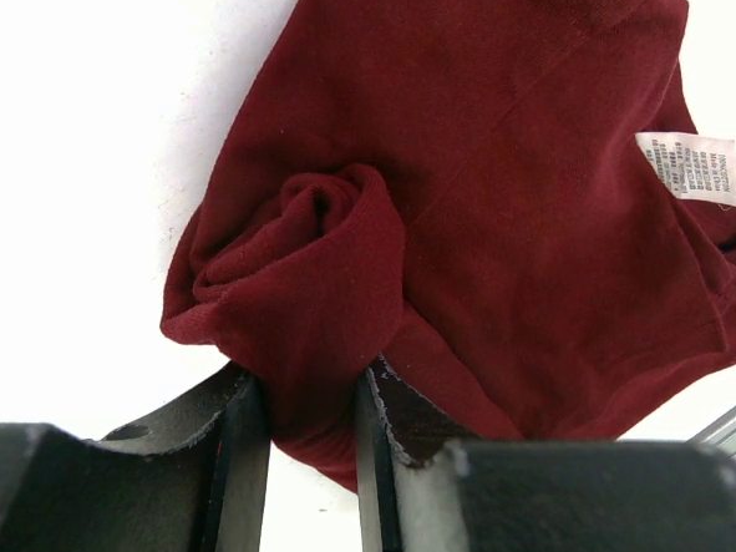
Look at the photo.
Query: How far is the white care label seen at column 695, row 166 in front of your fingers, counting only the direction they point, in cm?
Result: 5.1
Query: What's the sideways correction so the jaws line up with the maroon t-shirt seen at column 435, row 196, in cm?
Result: right 3.5
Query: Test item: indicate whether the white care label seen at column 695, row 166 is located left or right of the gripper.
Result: right
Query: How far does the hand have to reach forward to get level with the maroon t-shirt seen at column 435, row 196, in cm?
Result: 3.3
